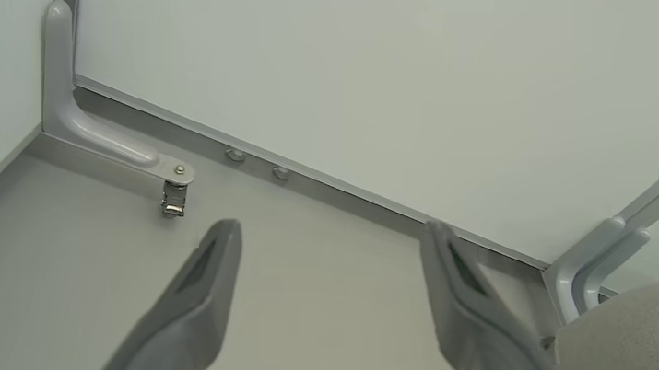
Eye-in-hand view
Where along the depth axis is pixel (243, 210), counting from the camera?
74.9 cm

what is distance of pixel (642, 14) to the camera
59.5 cm

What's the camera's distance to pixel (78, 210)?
61.4 cm

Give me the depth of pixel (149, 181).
68.1 cm

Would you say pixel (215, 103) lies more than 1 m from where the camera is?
Nope

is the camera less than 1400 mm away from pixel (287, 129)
Yep

